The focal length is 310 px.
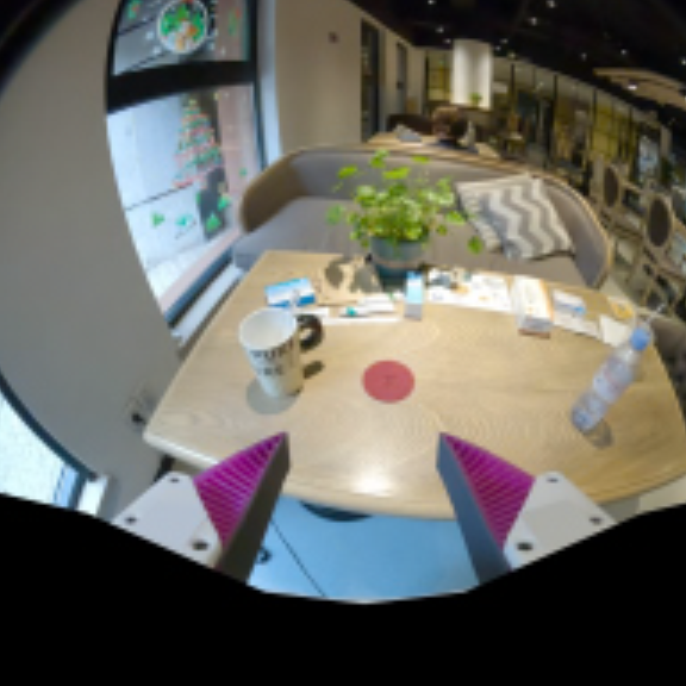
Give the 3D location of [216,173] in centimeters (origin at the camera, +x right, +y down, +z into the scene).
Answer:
(-68.5, -86.7, 136.0)

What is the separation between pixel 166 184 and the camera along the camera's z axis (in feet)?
3.437

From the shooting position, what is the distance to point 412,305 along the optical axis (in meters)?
0.635

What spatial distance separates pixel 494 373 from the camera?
53.7 cm

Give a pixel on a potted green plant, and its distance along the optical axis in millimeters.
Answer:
(401,219), 618 millimeters

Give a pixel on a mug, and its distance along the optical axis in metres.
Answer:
(276, 348), 0.434 metres

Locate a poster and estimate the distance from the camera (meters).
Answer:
(198, 144), 1.150 meters

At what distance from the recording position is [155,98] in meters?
0.748

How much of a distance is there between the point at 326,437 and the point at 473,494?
39.7 centimetres

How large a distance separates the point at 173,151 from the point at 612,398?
163.6 centimetres

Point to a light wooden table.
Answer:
(430,430)

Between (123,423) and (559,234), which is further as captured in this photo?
(559,234)

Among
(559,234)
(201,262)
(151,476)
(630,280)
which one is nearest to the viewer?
(151,476)

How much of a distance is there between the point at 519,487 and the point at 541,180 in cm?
174.8

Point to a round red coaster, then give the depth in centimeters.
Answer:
[387, 380], 54.3 centimeters

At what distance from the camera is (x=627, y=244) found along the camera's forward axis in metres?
2.469

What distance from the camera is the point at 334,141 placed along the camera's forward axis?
97.12 inches

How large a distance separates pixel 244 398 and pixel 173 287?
1.039 meters

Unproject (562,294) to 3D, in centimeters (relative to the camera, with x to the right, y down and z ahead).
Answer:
(57.5, -11.8, 66.5)

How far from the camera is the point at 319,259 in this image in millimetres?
839

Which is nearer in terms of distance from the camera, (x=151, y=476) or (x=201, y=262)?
(x=151, y=476)

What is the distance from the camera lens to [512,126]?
4113mm

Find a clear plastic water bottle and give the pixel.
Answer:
(609, 380)
